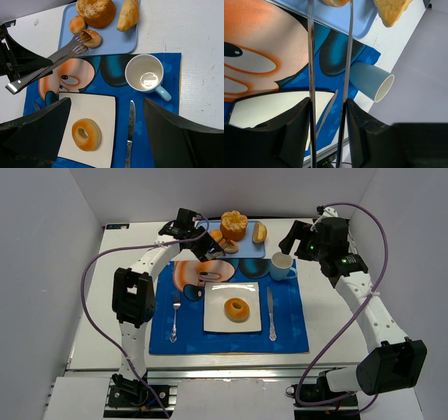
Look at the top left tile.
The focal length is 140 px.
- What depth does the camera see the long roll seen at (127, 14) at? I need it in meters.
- 0.364 m
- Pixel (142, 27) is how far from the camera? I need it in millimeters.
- 423 mm
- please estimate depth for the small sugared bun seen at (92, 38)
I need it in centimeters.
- 44.0 cm
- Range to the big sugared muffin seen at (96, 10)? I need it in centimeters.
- 39.8 cm
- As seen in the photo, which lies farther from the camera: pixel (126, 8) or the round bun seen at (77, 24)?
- The round bun seen at (77, 24)
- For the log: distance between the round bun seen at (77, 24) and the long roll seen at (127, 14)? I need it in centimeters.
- 20.0 cm
